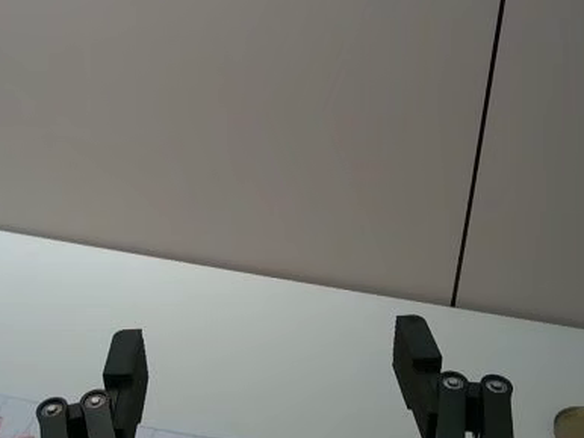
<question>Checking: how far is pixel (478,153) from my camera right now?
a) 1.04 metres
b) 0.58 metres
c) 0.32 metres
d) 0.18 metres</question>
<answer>b</answer>
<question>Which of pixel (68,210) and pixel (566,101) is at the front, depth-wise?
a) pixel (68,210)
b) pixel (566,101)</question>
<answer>b</answer>
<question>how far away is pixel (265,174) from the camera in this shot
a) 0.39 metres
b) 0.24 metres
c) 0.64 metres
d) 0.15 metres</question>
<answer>c</answer>
